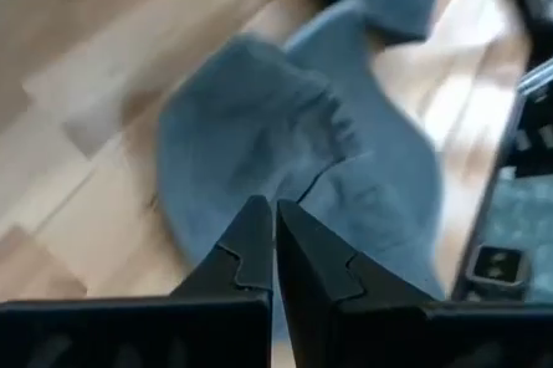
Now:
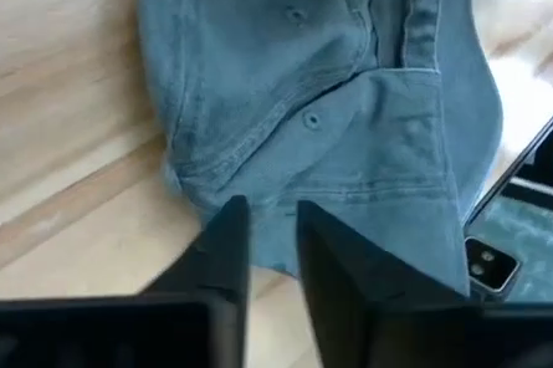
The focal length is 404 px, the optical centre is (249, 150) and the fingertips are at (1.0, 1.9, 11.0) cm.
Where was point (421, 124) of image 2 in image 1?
[375, 194]
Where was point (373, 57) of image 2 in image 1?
[323, 161]
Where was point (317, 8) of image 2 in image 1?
[268, 158]
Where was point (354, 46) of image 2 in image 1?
[301, 172]
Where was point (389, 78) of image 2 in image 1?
[339, 172]
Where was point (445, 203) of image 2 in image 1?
[409, 246]
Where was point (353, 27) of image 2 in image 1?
[297, 160]
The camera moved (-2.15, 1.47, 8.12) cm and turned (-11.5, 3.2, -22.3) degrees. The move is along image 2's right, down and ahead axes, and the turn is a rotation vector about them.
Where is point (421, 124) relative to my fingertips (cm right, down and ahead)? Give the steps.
Same point in image 1: (375, 194)
Lens distortion: small
Without the rotation = (375, 194) rotated by (11.5, -3.2, 22.3) degrees = (340, 154)
Parallax in x = 340 − 421 = -81 px
Pixels from centre = 340 − 249 = 91 px
Depth = (focal length × move right − pixels from centre × move ahead) ÷ parallax = (404 × (-2.15) − 91 × 8.12) ÷ (-81) = (-868.6 − 738.92) ÷ (-81) = -1607.52 ÷ (-81) = 19.8 cm
Right of the camera = (x − centre x) × depth ÷ focal length = (421 − 249) × 19.8 ÷ 404 = 8.4 cm
Down from the camera = (y − centre y) × depth ÷ focal length = (124 − 150) × 19.8 ÷ 404 = -1.3 cm
Offset = (right, down, depth) − fingertips = (8.4, -1.3, 19.8) − (1.0, 1.9, 11.0) = (7.4, -3.2, 8.8) cm
Between the fingers? no
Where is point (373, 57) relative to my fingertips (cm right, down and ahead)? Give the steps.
Same point in image 1: (323, 161)
Lens distortion: small
Without the rotation = (323, 161) rotated by (11.5, -3.2, 22.3) degrees = (307, 105)
Parallax in x = 307 − 373 = -66 px
Pixels from centre = 307 − 249 = 58 px
Depth = (focal length × move right − pixels from centre × move ahead) ÷ parallax = (404 × (-2.15) − 58 × 8.12) ÷ (-66) = (-868.6 − 470.96) ÷ (-66) = -1339.56 ÷ (-66) = 20.3 cm
Right of the camera = (x − centre x) × depth ÷ focal length = (373 − 249) × 20.3 ÷ 404 = 6.2 cm
Down from the camera = (y − centre y) × depth ÷ focal length = (57 − 150) × 20.3 ÷ 404 = -4.7 cm
Offset = (right, down, depth) − fingertips = (6.2, -4.7, 20.3) − (1.0, 1.9, 11.0) = (5.2, -6.6, 9.3) cm
Between the fingers? no
